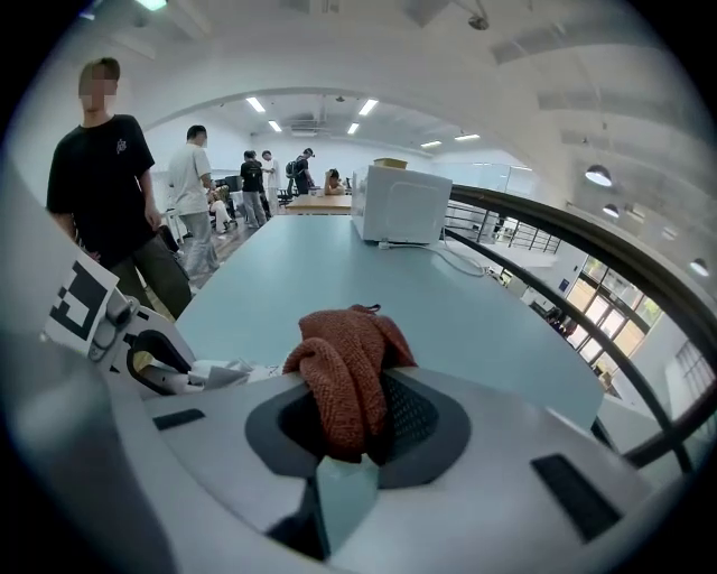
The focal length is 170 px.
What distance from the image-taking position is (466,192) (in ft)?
2.06

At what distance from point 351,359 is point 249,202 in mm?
4385

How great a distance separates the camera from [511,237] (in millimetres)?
3734

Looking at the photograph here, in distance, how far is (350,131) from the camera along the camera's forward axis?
14.835 ft

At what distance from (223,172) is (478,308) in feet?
20.03

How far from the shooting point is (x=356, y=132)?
4575mm

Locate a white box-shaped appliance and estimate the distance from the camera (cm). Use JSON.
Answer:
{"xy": [401, 204], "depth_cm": 51.1}

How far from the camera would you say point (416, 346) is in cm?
24.4

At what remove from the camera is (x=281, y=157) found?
458.3cm

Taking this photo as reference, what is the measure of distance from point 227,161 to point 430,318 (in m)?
6.24

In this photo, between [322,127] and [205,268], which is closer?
[205,268]

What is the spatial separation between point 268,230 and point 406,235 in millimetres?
572

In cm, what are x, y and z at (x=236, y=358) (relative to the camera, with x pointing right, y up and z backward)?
(-17.4, -10.7, -19.3)

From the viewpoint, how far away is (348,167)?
506.5 centimetres

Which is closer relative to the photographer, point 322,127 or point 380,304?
point 380,304

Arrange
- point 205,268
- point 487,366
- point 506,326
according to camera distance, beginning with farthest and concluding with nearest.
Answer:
point 205,268, point 506,326, point 487,366

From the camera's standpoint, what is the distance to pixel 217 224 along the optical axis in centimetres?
300.8

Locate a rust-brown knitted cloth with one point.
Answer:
(347,382)

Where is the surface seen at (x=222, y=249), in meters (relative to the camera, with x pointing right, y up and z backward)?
(-2.434, 0.563, -2.438)
